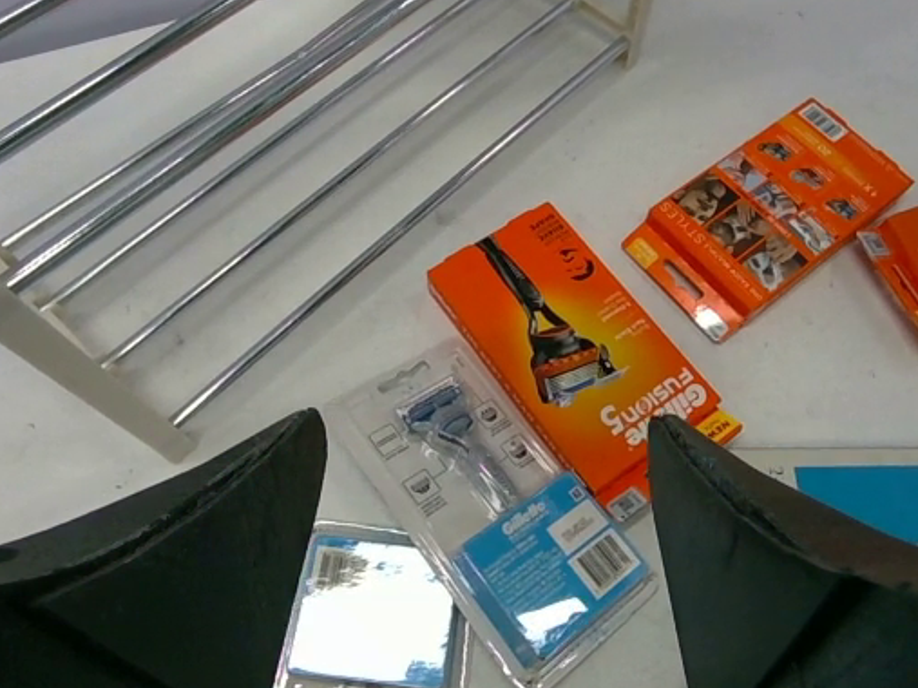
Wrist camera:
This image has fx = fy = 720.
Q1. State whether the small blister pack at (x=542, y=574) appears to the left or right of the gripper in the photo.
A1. Right

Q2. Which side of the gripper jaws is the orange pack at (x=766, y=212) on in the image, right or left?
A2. Right

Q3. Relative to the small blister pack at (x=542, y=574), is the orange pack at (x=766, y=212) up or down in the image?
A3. Up

